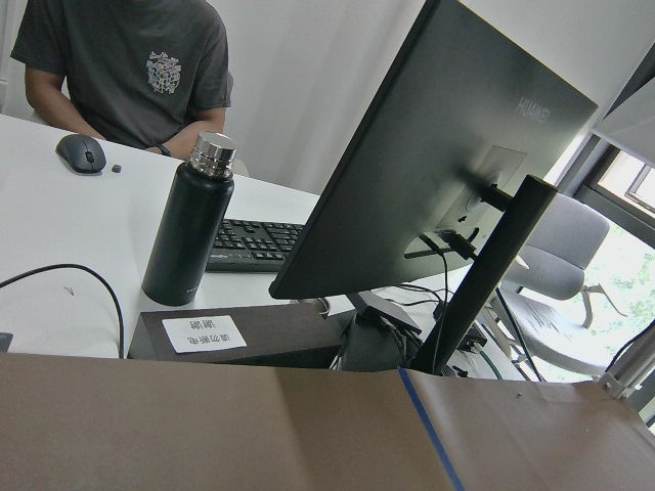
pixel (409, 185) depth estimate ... 48.9 cm.
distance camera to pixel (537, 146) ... 64.7 cm.
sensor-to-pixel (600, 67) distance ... 195.8 cm.
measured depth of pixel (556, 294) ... 205.6 cm.
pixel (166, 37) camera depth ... 118.2 cm.
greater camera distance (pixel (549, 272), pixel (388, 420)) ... Pixel (549, 272).
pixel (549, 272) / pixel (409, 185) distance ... 176.2 cm.
